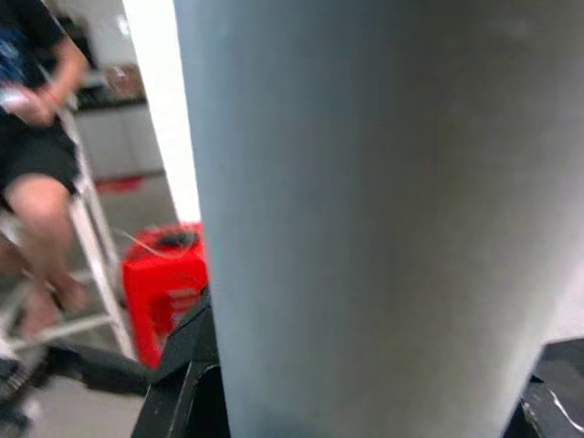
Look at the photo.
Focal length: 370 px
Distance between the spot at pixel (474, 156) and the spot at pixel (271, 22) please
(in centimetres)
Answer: Looks like 2.5 cm.
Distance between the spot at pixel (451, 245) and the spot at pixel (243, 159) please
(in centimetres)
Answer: Looks like 2.6 cm.
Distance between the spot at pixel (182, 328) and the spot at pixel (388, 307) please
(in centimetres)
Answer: Looks like 4.5 cm.
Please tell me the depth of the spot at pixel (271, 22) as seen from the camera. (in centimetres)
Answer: Estimated at 3.5 cm.
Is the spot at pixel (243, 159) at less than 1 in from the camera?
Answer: no
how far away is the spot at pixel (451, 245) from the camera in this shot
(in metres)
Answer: I'd estimate 0.042 m.
